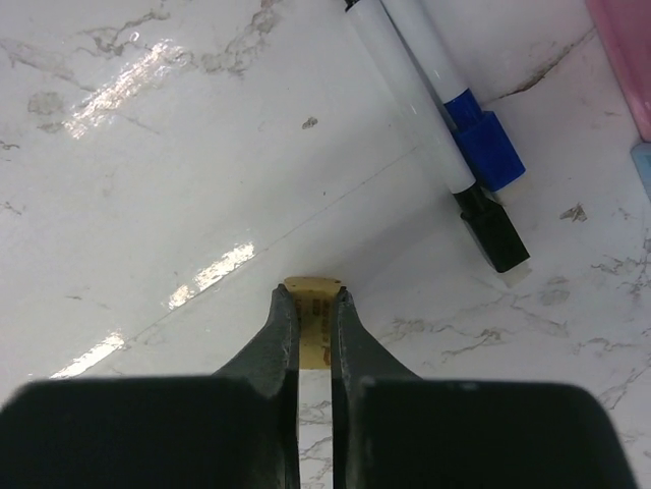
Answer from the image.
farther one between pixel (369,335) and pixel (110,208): pixel (110,208)
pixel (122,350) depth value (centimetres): 16.0
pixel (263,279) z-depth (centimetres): 15.1
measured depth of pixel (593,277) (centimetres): 15.6
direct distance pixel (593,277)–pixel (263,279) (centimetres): 13.0
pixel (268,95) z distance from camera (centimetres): 12.9
